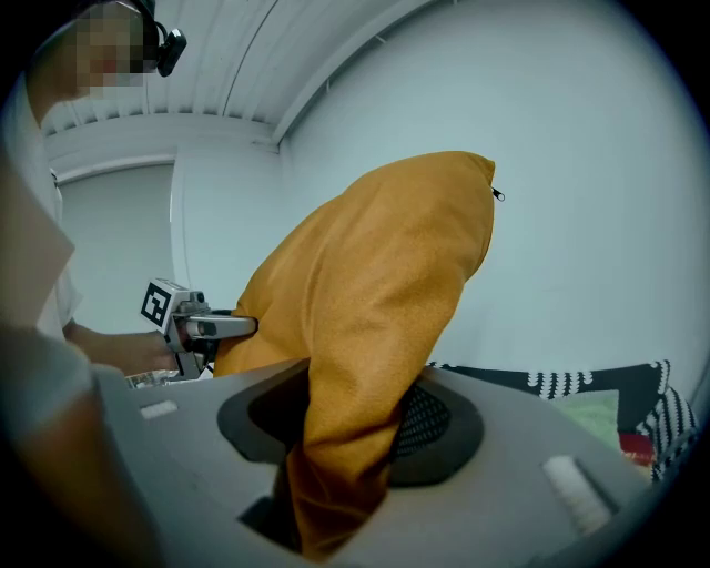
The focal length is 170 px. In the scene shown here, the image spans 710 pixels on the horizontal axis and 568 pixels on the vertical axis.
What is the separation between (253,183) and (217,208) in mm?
429

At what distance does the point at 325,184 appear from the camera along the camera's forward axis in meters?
1.270

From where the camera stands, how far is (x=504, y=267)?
0.625 m

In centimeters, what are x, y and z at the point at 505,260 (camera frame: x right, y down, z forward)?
(69.5, -9.0, 61.7)

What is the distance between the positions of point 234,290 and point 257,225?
0.630 m

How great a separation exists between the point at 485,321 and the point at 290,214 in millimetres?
1858

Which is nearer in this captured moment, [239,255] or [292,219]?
[239,255]

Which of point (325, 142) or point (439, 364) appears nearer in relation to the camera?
point (439, 364)

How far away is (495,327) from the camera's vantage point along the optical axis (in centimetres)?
69.0

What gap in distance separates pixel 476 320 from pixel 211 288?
1885mm

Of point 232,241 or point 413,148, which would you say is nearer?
point 413,148

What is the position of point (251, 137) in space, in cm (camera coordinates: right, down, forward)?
(-109.9, -152.6, 129.8)

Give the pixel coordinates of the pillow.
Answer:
(365, 333)

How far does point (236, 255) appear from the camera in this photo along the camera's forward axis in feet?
4.256

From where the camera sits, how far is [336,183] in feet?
3.910

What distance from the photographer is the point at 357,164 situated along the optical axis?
1038 mm

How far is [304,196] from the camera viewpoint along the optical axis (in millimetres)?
1481

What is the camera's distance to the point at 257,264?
1.415m
